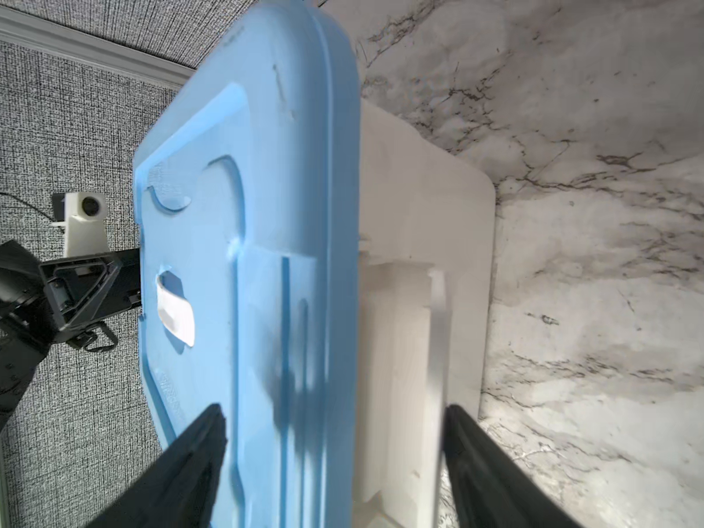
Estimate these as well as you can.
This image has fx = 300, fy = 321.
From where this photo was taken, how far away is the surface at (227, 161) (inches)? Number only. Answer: 4.4
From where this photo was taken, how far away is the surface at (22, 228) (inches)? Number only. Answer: 19.8
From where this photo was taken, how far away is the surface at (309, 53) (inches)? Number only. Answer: 3.0
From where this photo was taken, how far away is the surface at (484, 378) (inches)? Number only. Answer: 9.0
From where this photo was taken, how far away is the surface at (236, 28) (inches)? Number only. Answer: 3.7
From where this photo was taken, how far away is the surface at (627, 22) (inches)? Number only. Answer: 6.2
